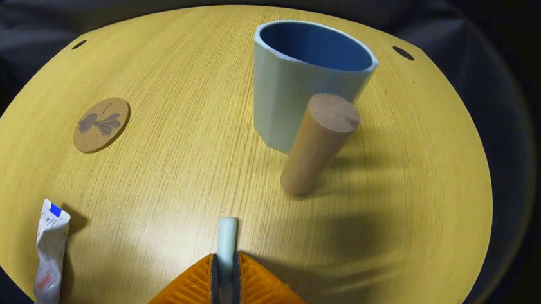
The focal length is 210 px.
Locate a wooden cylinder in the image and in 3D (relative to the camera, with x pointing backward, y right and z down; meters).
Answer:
(318, 143), at (-0.090, 0.021, -0.005)

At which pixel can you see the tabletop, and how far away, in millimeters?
[173,149], 177 millimeters

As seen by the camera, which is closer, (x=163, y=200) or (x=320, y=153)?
(x=320, y=153)

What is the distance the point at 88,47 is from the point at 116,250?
562 mm

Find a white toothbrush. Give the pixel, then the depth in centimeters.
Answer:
[227, 234], 13.9 centimeters

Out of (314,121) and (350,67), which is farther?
(350,67)

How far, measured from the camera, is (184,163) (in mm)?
171

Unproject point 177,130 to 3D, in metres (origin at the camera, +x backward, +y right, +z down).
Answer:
(-0.188, -0.090, -0.026)

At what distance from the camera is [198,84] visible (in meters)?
0.222

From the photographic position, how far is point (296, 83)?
0.110 meters

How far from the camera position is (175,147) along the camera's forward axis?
0.178 metres

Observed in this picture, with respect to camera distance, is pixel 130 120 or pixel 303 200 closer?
pixel 303 200

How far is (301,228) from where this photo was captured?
15.3cm

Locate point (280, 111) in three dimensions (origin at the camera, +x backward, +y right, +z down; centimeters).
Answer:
(-13.9, 0.7, -3.1)

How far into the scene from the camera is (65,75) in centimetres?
24.6

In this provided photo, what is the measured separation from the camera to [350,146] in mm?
197

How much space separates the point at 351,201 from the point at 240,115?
5.49 inches

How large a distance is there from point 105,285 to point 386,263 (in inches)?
10.36

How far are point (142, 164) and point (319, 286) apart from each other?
7.95 inches

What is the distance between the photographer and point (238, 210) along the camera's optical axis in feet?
0.511
